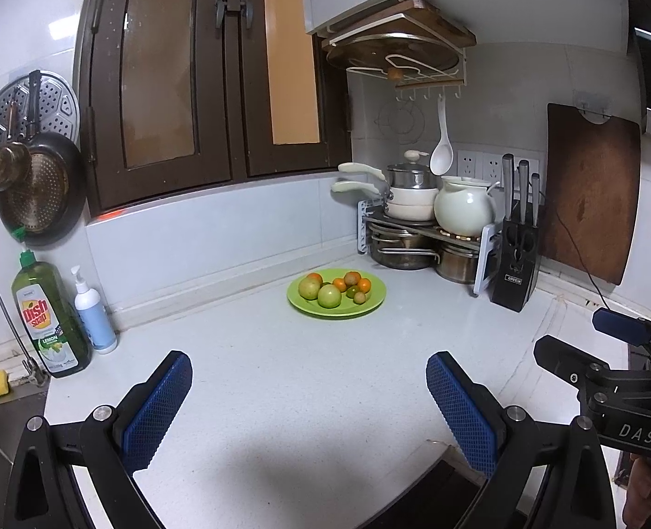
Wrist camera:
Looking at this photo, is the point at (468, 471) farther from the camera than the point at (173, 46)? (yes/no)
No
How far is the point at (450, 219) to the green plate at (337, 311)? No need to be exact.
337 millimeters
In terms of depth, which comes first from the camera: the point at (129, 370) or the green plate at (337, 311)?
The point at (129, 370)
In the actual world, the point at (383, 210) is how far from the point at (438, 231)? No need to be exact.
216 millimeters
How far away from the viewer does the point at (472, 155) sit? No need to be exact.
702 millimeters
